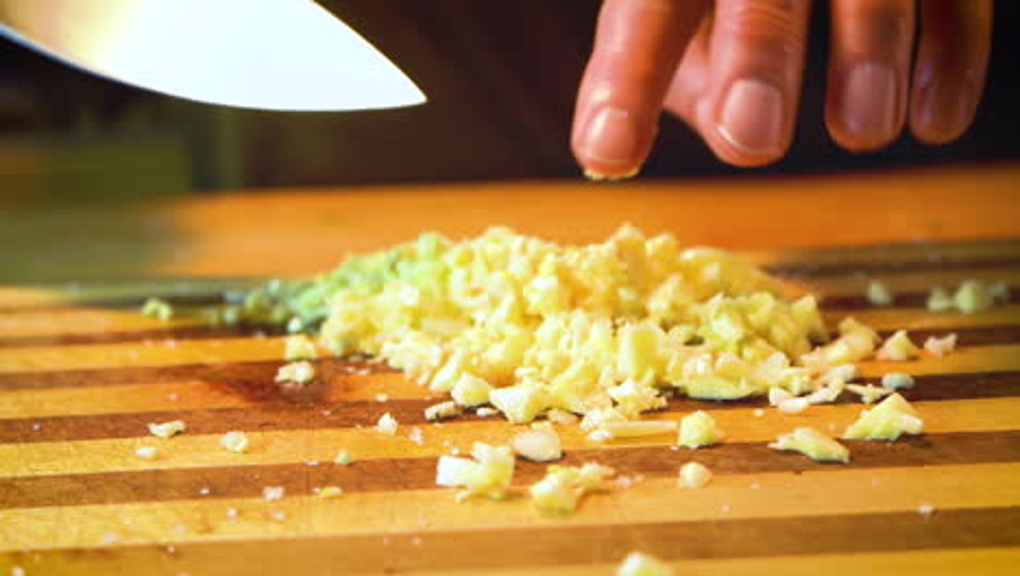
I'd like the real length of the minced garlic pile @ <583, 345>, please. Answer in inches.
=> Roughly 5.9in
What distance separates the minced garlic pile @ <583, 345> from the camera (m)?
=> Roughly 0.307m
